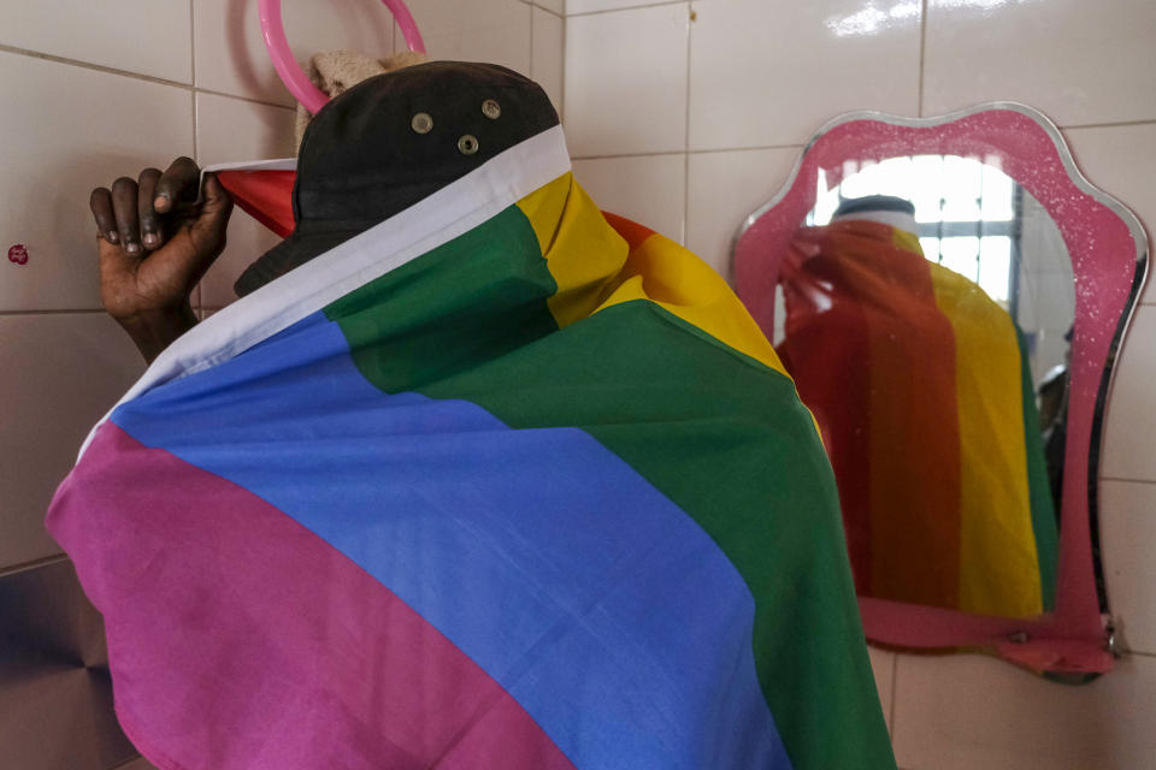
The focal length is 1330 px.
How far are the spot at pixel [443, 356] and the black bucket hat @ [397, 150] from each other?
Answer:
0.141 m.
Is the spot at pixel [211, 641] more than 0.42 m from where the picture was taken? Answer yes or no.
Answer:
Yes.
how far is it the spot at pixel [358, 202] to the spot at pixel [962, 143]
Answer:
0.654 m.
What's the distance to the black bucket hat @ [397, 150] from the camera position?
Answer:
0.889 m.
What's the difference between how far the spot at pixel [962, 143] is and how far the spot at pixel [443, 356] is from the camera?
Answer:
0.385 m.
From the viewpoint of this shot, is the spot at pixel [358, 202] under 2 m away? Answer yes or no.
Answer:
Yes.
